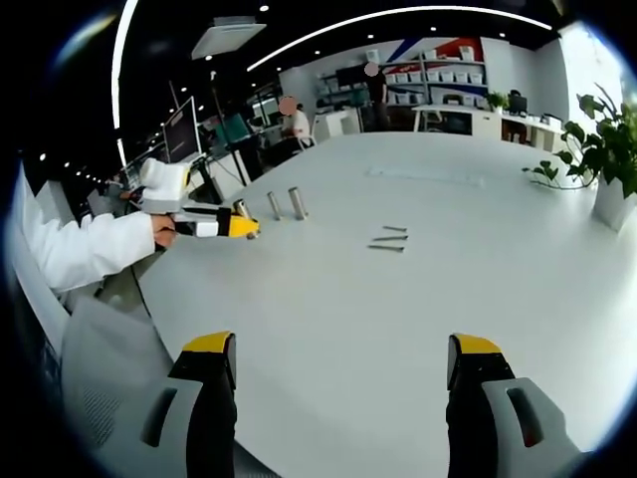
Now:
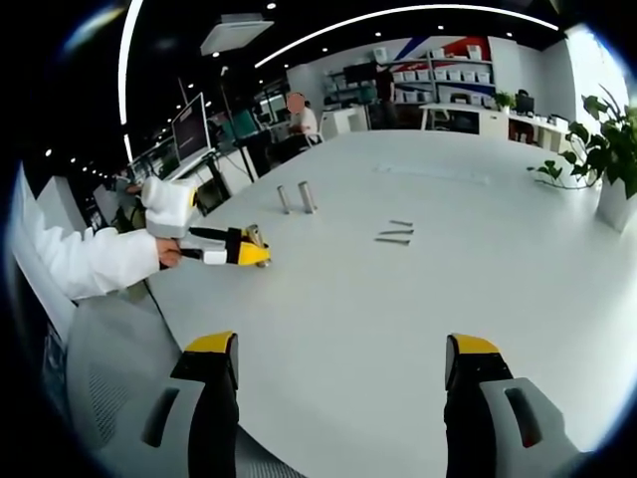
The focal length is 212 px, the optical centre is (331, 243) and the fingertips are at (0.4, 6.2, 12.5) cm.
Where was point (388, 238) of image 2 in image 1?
[381, 245]
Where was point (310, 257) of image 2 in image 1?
[301, 264]
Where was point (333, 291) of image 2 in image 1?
[326, 299]
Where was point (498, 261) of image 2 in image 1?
[494, 265]
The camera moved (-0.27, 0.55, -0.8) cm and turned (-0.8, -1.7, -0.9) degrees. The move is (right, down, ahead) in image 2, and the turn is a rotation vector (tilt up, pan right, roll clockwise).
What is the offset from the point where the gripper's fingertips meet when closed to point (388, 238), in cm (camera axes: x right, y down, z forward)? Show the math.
In image 1: (381, 245)
Lens distortion: small
With the camera's turn undone = (381, 245) rotated by (0.8, 1.7, 0.9) degrees = (388, 243)
Disparity in y = 243 - 238 = 5 px, too small to triangulate
Estimated depth ≈ 31.1 cm
Right of the camera ≈ 8.6 cm
Down from the camera ≈ -0.7 cm
From the fingertips = (right, down, depth) - fingertips = (8.6, -0.7, 31.1) - (0.4, 6.2, 12.5) = (8.2, -6.9, 18.6) cm
Would the fingertips close on that exact spot? no
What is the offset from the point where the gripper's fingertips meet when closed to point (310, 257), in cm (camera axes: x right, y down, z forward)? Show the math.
In image 1: (301, 264)
Lens distortion: small
With the camera's turn undone = (301, 264) rotated by (0.8, 1.7, 0.9) degrees = (307, 261)
Disparity in y = 261 - 257 = 4 px, too small to triangulate
Estimated depth ≈ 32.0 cm
Right of the camera = (x - centre x) · depth / focal length = (310 - 331) · 32.0 / 212 = -3.2 cm
Down from the camera = (y - centre y) · depth / focal length = (257 - 243) · 32.0 / 212 = 2.1 cm
From the fingertips = (right, down, depth) - fingertips = (-3.2, 2.1, 32.0) - (0.4, 6.2, 12.5) = (-3.6, -4.1, 19.5) cm
Would the fingertips close on that exact spot? no
